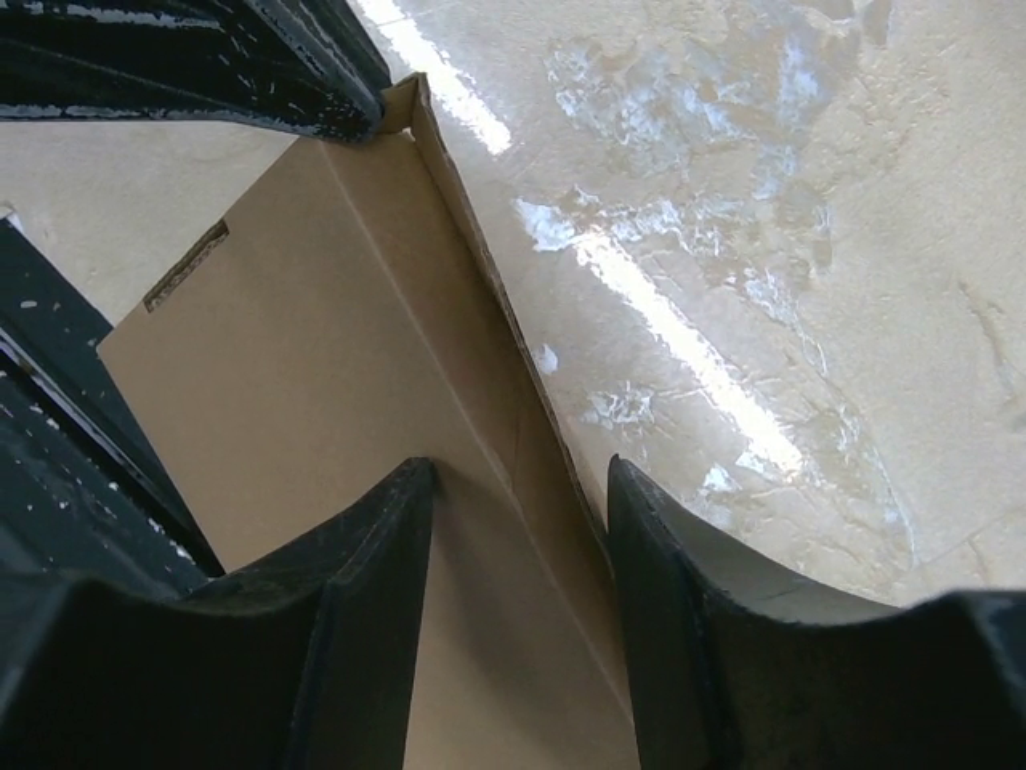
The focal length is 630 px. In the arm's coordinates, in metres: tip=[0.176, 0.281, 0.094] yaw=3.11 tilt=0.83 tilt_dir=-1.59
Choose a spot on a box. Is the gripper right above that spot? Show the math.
Box: pixel (329, 340)
Going straight down, the gripper lands at: (519, 470)
Offset right in the picture ≈ -0.045 m
Offset up in the picture ≈ 0.031 m
Picture right, in the arm's axes = (cos(yaw), sin(yaw)) = (cos(3.11), sin(3.11)) = (-1.000, 0.032)
Picture up, in the arm's axes = (-sin(yaw), cos(yaw)) = (-0.032, -1.000)
Move = offset right · picture right + offset up · picture up = -0.045 · (-1.000, 0.032) + 0.031 · (-0.032, -1.000) = (0.044, -0.032) m
New position = tip + move = (0.176, 0.281) + (0.044, -0.032) = (0.220, 0.249) m
Distance to move = √(0.044² + (-0.032)²) = 0.054 m
Lined up (within 0.02 m)? 0.054 ≥ 0.02, so no
